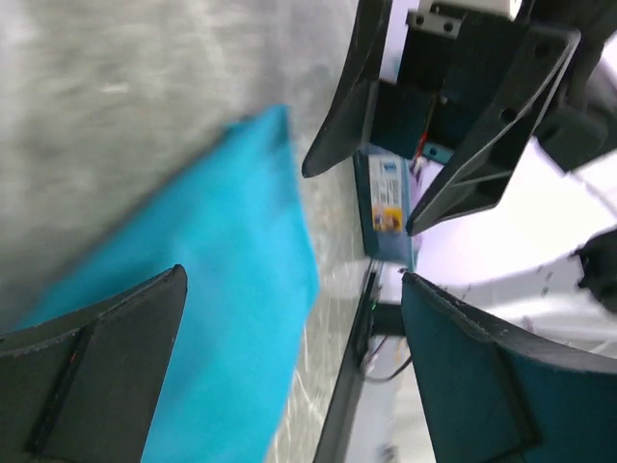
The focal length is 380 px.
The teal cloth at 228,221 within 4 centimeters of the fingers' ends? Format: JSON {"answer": false}
